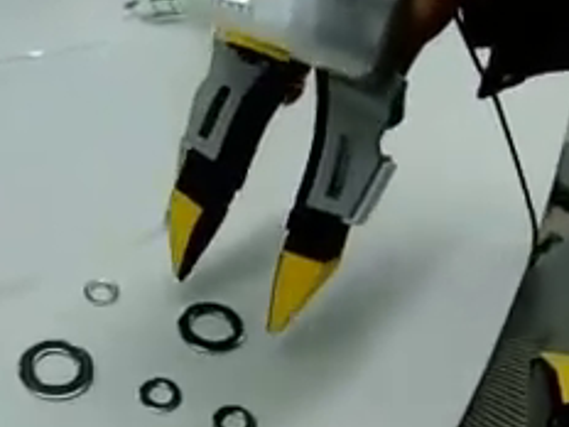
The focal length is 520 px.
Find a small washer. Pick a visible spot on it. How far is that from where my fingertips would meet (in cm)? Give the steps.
Where the fingertips would meet: at (257, 383), depth ≈ 11.6 cm
Small washer: at (197, 312), depth ≈ 26.8 cm
Forward = object depth − fingertip depth = 26.8 − 11.6 = 15.2 cm
Right of the fingertips ≈ -2.8 cm
Down from the fingertips ≈ 3.4 cm
Total distance = √(forward² + right² + down²) = √(15.2² + (-2.8)² + 3.4²) = 15.8 cm
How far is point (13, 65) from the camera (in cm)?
55.7
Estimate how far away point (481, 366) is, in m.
0.25
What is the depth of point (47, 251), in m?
0.29
